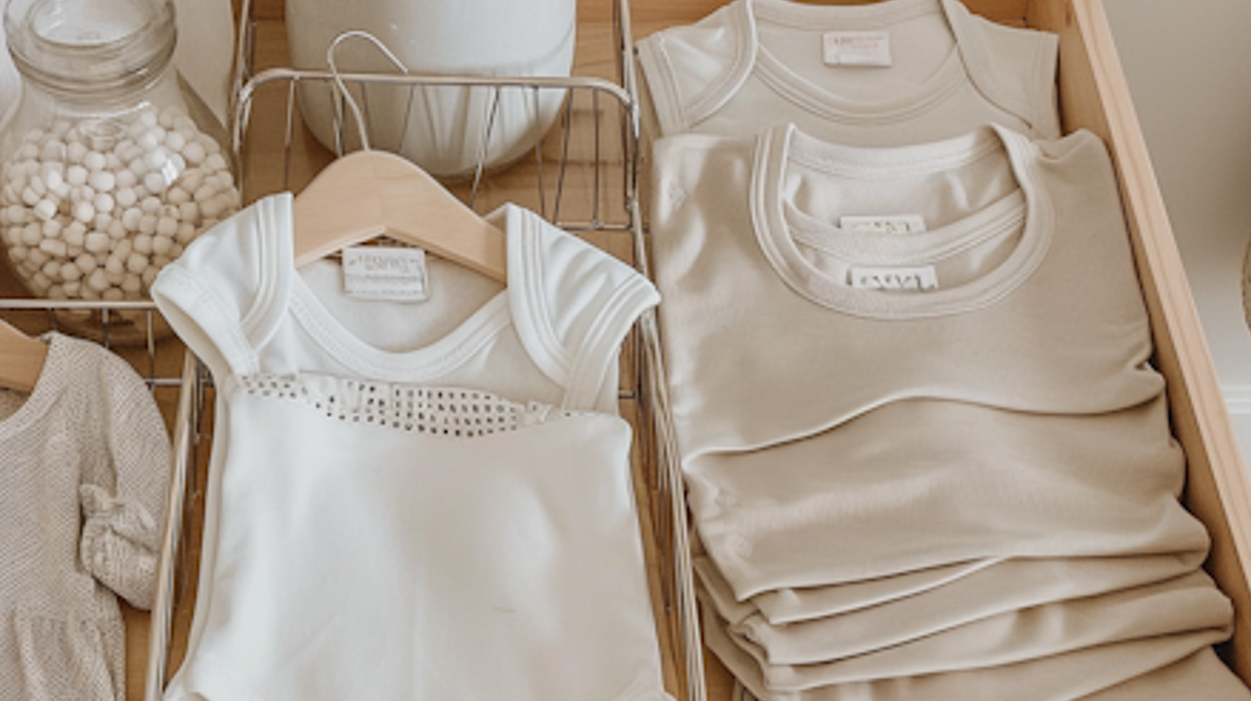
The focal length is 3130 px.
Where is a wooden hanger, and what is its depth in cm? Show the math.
Location: (391, 212)
Endpoints: (300, 195), (502, 237)
Apparent size = sqrt((502 - 300)^2 + (237 - 195)^2) = 206 px
Real size: about 10.6 cm
Depth = focal length * real size / apparent size = 3130 * 10.6 / 206 = 161.1 cm
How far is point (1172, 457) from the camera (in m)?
1.576
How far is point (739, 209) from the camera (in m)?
1.675
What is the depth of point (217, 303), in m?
1.566
